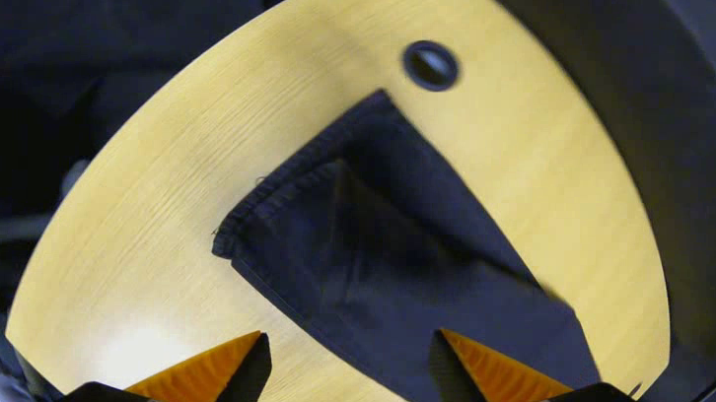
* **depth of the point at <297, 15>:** 19.4 centimetres
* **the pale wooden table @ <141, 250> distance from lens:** 18.3 centimetres
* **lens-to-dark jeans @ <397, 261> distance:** 20.1 centimetres
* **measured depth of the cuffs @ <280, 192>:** 19.1 centimetres
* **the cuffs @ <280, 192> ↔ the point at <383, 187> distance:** 6.7 centimetres
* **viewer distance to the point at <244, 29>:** 19.0 centimetres
